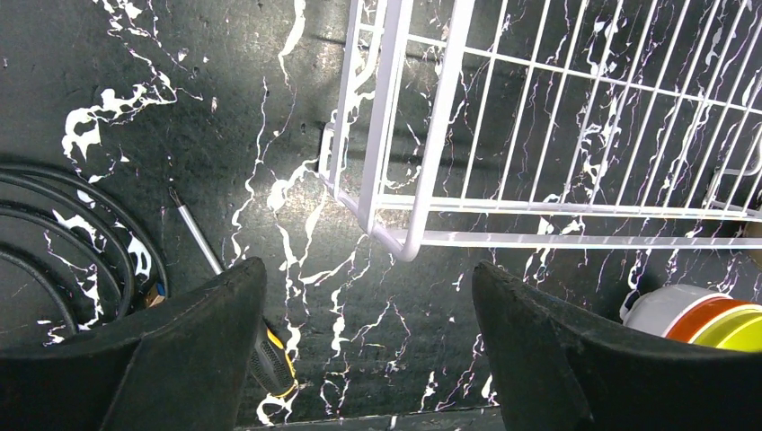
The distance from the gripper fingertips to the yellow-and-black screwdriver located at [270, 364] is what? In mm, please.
147 mm
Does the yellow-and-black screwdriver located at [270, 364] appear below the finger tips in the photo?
yes
